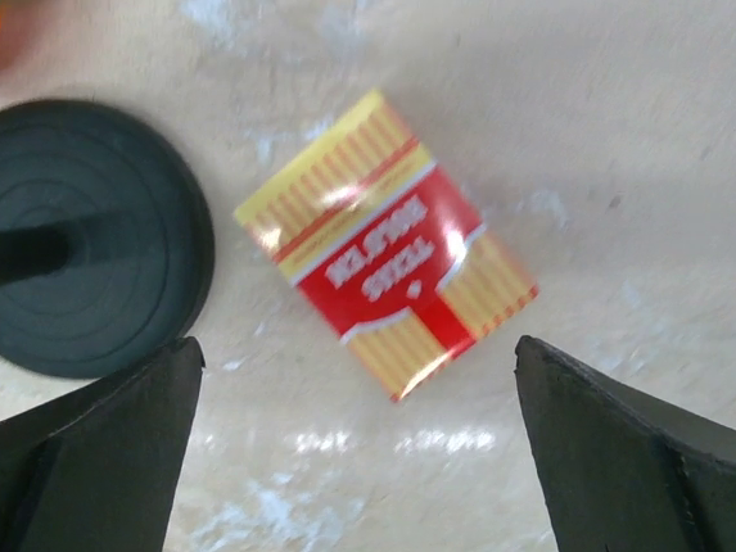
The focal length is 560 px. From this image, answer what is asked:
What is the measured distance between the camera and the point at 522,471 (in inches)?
8.96

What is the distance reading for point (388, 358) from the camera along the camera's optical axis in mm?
199

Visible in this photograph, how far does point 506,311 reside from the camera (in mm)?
195

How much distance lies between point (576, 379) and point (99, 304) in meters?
0.17

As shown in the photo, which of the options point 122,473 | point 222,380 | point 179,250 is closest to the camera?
point 122,473

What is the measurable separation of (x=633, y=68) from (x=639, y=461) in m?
0.16

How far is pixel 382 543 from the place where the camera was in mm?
236

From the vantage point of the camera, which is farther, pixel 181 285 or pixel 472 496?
pixel 472 496

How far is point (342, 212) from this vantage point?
0.630 ft

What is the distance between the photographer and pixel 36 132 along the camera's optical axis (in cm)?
19.8

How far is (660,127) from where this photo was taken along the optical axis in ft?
0.67

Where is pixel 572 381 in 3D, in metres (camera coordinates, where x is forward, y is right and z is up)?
(0.111, 0.041, -0.021)

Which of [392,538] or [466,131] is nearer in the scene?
[466,131]

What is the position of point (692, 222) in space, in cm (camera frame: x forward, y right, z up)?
(20.9, 12.1, 2.0)

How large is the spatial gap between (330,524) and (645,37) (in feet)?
0.74

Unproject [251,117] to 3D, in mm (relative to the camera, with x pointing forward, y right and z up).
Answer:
(210, -44, 60)

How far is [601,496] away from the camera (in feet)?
0.32

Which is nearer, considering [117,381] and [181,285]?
[117,381]

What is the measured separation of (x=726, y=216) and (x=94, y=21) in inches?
9.71

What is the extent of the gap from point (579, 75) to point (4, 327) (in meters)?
0.24

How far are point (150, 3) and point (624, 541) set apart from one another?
0.22 m

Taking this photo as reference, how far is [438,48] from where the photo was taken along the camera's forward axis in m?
0.20

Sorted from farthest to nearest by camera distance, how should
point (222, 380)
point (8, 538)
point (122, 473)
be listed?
point (222, 380), point (122, 473), point (8, 538)
